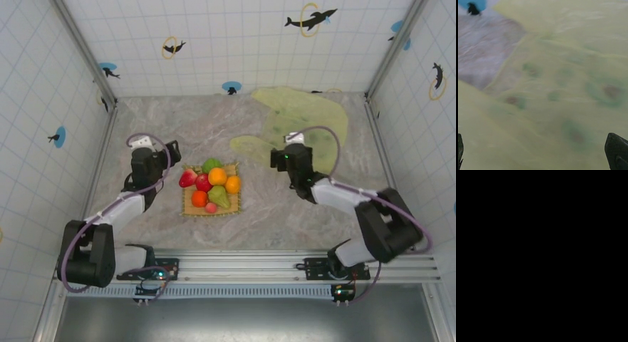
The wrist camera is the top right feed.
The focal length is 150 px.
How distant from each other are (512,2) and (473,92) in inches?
10.73

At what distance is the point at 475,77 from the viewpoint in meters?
0.273

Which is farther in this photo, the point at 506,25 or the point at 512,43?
the point at 506,25

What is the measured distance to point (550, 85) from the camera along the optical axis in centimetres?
27.3

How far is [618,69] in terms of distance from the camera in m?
0.308

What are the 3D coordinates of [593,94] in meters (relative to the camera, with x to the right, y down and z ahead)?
(0.086, 0.017, 0.265)

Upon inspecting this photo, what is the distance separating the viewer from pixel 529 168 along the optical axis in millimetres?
187

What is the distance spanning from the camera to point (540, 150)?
20.2cm

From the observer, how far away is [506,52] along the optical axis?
32.2cm

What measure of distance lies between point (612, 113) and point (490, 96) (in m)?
0.202

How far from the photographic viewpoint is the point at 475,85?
26.2 cm

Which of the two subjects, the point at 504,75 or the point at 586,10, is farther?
the point at 586,10

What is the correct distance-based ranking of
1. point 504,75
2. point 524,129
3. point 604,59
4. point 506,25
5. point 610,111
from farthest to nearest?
1. point 506,25
2. point 604,59
3. point 504,75
4. point 610,111
5. point 524,129

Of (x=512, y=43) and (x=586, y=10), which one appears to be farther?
(x=586, y=10)

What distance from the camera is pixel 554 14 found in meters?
0.394

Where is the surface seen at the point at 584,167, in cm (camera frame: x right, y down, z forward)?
(5.2, 10.5, 19.3)

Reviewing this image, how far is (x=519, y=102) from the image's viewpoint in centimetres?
24.7

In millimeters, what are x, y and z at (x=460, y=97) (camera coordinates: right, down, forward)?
(-141, 21, 244)

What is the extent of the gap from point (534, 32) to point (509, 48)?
8.5 centimetres

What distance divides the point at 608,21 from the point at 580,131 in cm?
30.5

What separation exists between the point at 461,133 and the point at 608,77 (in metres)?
0.270

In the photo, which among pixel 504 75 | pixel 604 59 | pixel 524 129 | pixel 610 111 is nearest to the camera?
pixel 524 129

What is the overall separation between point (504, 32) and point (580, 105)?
0.846 feet
